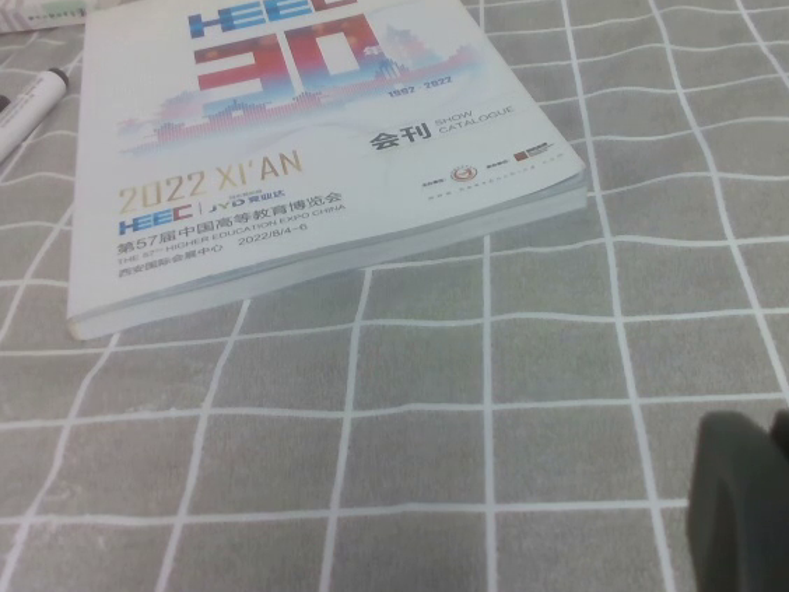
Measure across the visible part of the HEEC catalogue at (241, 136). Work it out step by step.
Actual span ≈ 20.2 cm
Edges: (75, 180), (510, 67)
Span in pixels = √((510 − 75)² + (180 − 67)²) = 449 px
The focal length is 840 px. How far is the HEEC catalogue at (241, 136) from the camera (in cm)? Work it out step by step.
Depth = focal length × actual span ÷ span in pixels = 840 × 20.2 ÷ 449 = 37.8 cm
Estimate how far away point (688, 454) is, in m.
0.24
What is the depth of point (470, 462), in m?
0.25
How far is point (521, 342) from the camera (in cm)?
28.6
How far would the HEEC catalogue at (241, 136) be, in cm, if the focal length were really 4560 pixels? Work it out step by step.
Depth = focal length × actual span ÷ span in pixels = 4560 × 20.2 ÷ 449 = 205.1 cm
